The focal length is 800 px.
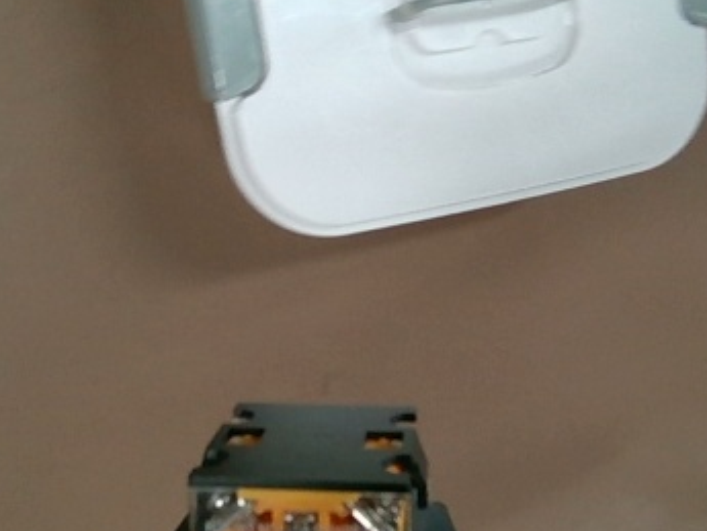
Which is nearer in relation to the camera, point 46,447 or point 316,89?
point 316,89

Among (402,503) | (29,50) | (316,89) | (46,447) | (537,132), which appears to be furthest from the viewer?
(46,447)

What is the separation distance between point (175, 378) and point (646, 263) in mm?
423

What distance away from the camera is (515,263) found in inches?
26.42

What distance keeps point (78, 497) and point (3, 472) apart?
5.7 cm

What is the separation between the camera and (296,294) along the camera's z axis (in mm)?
618

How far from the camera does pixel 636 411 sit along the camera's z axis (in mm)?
734

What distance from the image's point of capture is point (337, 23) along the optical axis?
44.0 cm

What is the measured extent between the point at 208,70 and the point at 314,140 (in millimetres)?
68

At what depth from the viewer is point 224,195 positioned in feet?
1.935

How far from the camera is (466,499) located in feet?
2.273

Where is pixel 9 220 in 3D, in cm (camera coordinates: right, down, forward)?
(-23.7, -3.1, 54.8)

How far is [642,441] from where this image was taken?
2.432 feet

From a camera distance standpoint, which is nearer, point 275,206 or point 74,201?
point 275,206

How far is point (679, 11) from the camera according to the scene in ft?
1.647

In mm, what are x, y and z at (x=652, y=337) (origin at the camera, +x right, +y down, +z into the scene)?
(276, 66, 727)

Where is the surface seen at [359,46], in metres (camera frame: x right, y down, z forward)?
(0.004, -0.123, 0.445)

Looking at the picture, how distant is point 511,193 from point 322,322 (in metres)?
0.204

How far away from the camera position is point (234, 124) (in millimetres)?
432

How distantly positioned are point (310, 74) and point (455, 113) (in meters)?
0.091

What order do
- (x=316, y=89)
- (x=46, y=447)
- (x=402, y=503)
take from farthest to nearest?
1. (x=46, y=447)
2. (x=316, y=89)
3. (x=402, y=503)

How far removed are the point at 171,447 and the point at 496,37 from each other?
38.0cm

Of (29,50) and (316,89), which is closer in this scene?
(316,89)
